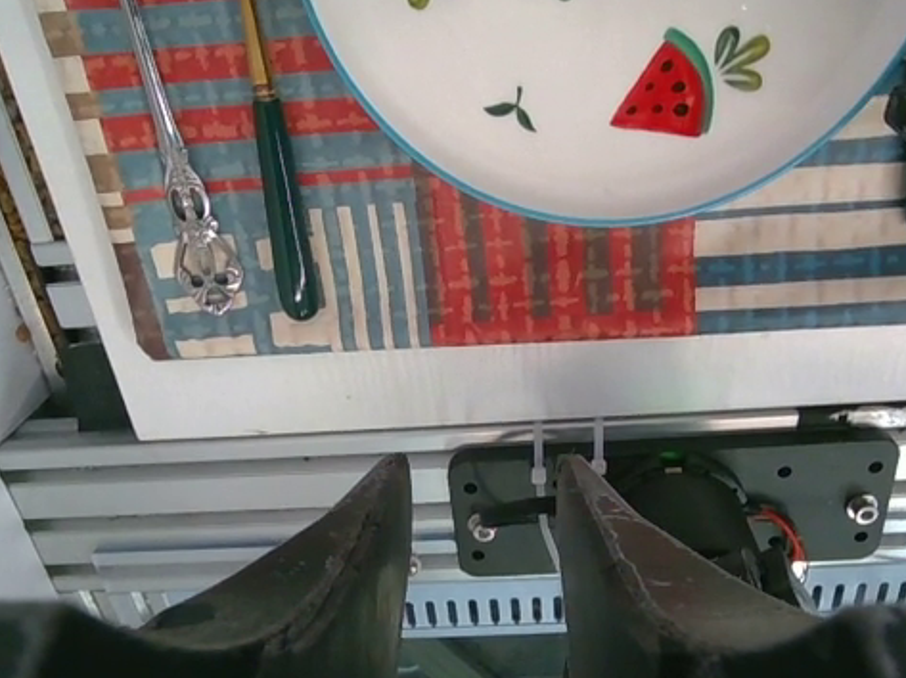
Sweeping your eyes across from the left edge, would the dark green handle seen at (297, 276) be seen after or before the midpoint? Answer: Before
If the robot turned its wrist camera as little as possible so that the dark green handle ended up dead centre, would it turn left or right? Answer: Left
